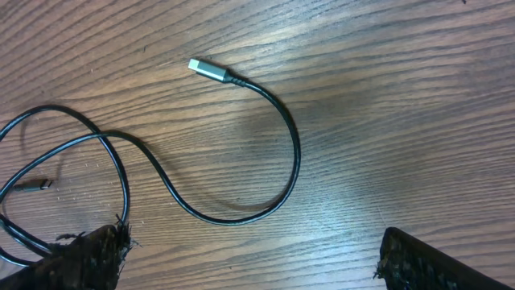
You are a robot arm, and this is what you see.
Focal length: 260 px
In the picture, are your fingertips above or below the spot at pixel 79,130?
below
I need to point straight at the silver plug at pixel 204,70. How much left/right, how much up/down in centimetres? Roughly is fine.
4 left, then 4 up
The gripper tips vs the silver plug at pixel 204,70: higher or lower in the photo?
lower
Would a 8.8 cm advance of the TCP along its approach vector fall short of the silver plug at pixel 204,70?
yes
